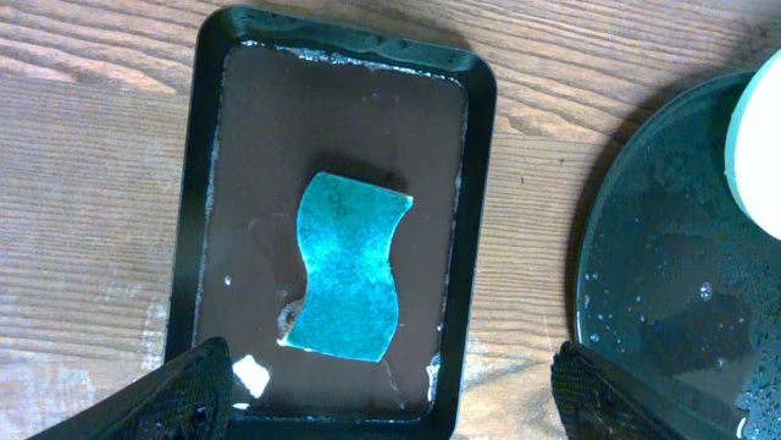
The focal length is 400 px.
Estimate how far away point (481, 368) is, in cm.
31.1
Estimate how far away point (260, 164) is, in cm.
27.2
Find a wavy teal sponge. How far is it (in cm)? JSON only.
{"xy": [350, 212], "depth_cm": 26.1}
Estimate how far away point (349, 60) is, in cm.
28.0
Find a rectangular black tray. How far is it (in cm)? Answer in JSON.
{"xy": [399, 67], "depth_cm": 28.6}
